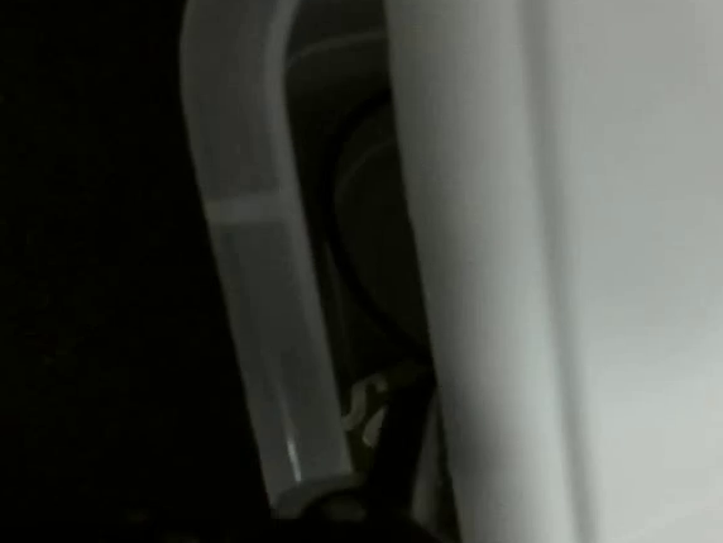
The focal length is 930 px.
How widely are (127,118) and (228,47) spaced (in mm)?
137

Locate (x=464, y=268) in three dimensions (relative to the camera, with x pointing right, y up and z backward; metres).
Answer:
(0.016, 0.000, -0.143)

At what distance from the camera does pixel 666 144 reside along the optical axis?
15.3cm

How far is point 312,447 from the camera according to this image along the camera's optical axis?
153 millimetres

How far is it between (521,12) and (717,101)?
44mm

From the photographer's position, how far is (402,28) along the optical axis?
142mm

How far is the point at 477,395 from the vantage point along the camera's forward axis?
0.481ft

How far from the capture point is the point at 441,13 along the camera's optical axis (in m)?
0.137

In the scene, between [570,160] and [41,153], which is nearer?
[570,160]

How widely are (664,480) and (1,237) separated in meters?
0.188

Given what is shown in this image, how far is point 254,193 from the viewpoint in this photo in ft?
0.480

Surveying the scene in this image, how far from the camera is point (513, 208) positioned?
141 millimetres

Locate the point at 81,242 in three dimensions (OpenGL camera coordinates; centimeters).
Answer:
(-7.5, 0.8, -27.2)

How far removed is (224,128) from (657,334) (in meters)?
0.079

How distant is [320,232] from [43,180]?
0.077 m

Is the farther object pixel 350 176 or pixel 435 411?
pixel 350 176

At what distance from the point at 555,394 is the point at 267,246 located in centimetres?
5.1

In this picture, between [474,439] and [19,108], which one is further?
[19,108]

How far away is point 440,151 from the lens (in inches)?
5.55

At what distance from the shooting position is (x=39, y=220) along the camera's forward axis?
0.268 metres

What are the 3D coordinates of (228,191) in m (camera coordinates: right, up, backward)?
(-0.019, 0.012, -0.145)
